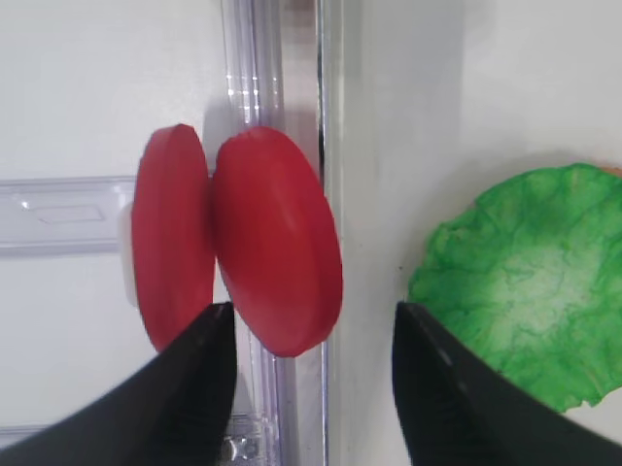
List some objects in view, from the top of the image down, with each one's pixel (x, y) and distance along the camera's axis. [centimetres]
1. clear plastic organizer tray: [91, 88], 19.1 cm
2. red oval object: [277, 248], 14.1 cm
3. red oval object: [174, 255], 13.6 cm
4. green lettuce leaf: [529, 278], 20.5 cm

